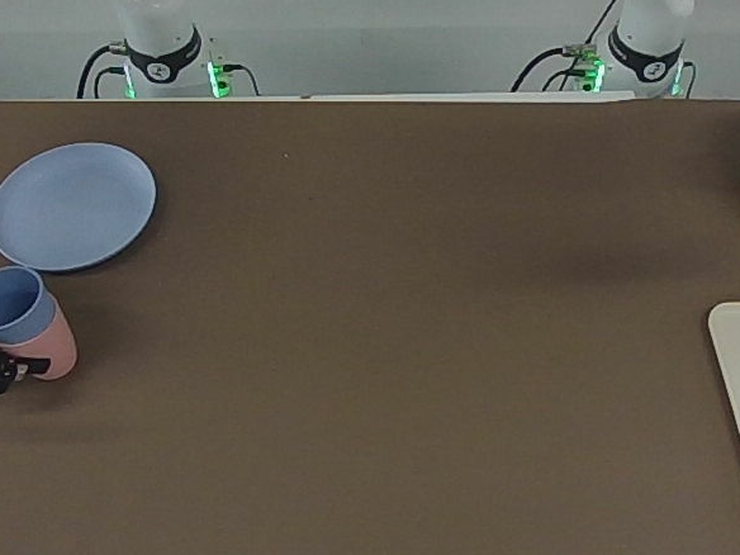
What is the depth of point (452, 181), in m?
1.152
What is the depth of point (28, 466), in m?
0.890
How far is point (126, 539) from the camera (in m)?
0.847
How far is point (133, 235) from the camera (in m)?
1.076
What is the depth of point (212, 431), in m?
0.921
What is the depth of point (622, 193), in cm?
114.5
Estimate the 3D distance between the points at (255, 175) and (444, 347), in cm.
39.4
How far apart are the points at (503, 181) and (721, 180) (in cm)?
32.4
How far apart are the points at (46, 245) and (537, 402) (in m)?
0.691
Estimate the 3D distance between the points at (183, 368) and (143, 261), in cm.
17.9
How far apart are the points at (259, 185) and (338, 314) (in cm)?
25.2
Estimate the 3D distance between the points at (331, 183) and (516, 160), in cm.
28.2
